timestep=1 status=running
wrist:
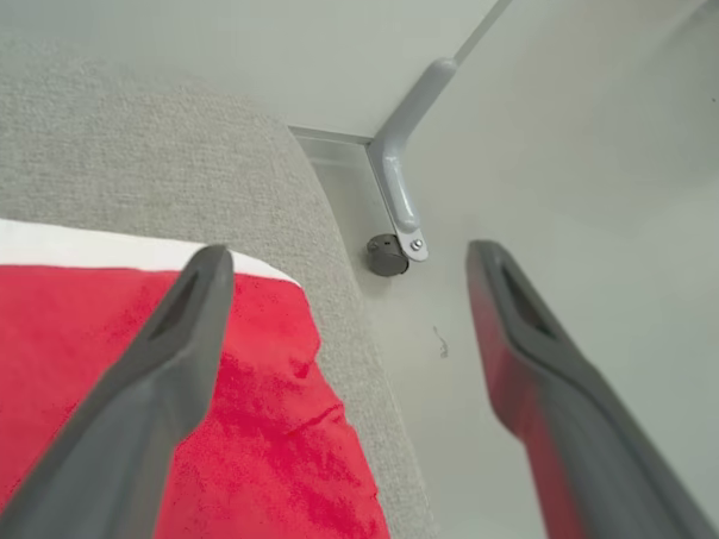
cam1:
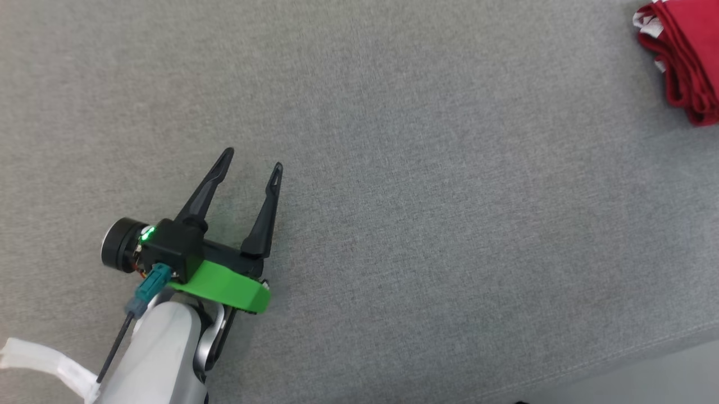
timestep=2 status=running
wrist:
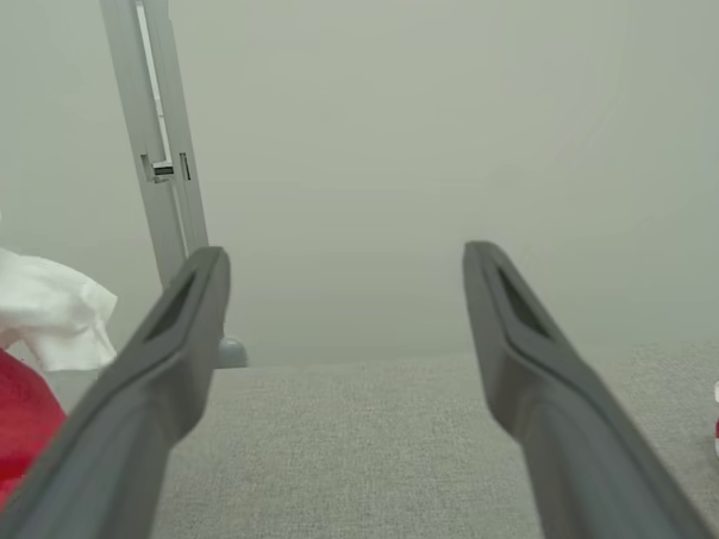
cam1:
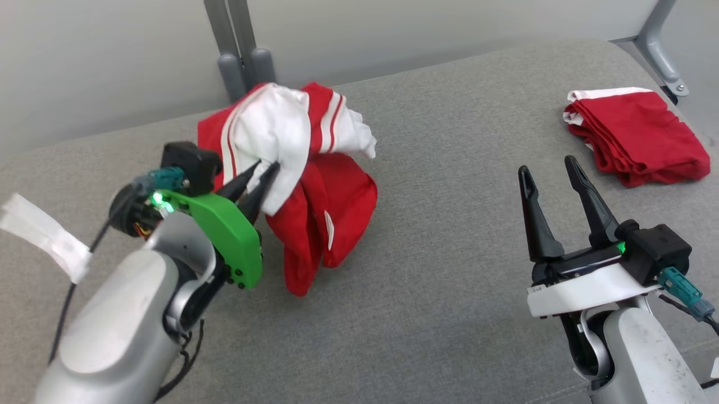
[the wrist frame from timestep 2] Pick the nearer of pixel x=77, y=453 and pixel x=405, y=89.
Pixel x=77, y=453.

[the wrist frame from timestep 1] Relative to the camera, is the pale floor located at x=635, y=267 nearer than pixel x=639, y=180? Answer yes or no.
Yes.

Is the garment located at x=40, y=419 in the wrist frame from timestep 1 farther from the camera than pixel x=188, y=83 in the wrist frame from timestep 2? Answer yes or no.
No.

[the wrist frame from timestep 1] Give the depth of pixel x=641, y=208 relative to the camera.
1.52 meters.

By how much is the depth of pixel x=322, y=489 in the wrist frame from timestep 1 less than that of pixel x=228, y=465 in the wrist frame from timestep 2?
0.17 meters.

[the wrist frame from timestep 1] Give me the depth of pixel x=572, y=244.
1.29 meters.

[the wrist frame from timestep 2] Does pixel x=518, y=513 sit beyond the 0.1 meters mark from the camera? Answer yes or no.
Yes.

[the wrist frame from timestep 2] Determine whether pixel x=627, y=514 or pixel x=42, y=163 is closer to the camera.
Pixel x=627, y=514.

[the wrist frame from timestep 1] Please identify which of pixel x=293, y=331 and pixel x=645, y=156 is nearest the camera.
Pixel x=293, y=331.

